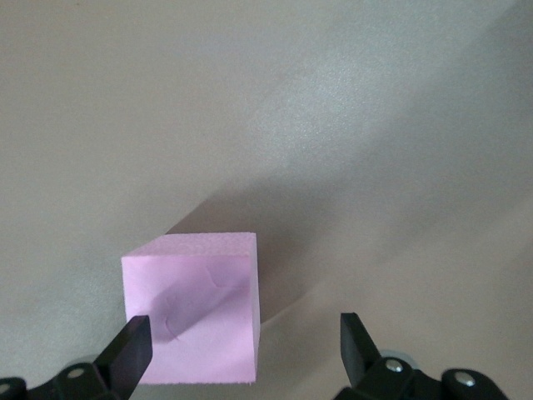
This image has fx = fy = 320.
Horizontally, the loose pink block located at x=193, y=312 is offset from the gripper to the left.
